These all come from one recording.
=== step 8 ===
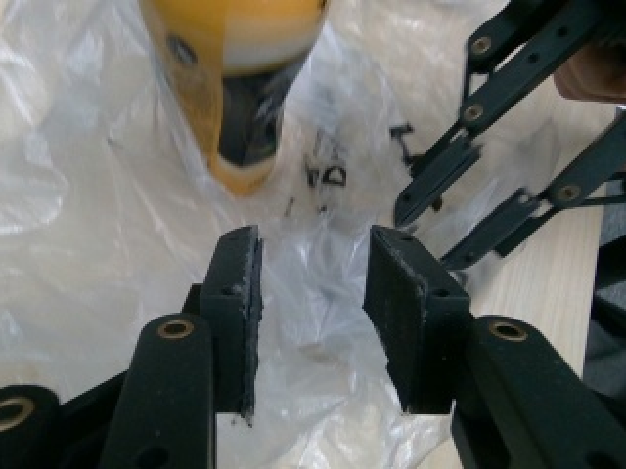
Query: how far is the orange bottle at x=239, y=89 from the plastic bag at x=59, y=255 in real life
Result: About 13.2 centimeters.
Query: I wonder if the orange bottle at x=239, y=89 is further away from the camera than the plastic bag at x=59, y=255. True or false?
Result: False.
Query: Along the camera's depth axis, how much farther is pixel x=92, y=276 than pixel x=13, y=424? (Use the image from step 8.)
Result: About 15.1 centimeters.
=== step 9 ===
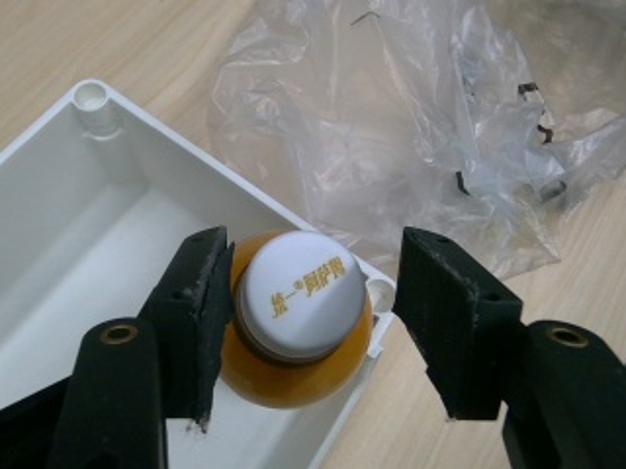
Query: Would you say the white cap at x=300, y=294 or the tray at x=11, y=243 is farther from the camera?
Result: The tray.
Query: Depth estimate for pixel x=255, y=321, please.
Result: About 8.8 centimeters.
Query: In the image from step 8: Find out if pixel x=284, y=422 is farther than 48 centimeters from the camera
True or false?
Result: False.
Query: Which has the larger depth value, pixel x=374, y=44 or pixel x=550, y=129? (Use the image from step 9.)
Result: Pixel x=550, y=129.
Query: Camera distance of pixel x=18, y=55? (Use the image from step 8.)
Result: About 22.3 centimeters.
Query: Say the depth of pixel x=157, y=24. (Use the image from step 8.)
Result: About 12.0 centimeters.
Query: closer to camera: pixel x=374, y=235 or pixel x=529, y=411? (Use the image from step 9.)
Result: Pixel x=529, y=411.
